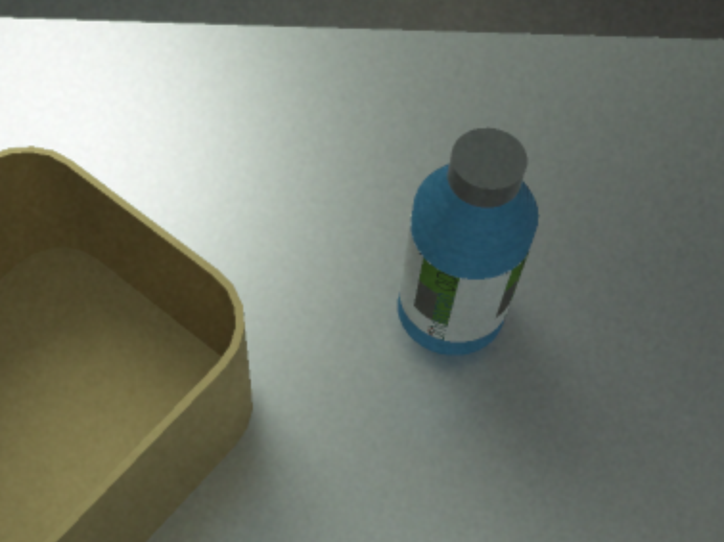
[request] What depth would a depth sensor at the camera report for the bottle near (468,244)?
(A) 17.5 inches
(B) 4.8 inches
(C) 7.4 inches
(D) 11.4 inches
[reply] A
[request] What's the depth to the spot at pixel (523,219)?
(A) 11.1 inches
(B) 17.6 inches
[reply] B
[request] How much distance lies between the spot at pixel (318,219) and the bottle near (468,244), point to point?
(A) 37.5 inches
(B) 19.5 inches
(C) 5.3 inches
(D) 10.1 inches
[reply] C
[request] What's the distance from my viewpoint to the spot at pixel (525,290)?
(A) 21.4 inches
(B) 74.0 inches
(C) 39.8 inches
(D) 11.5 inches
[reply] A
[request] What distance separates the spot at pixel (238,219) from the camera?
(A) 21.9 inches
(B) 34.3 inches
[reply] A
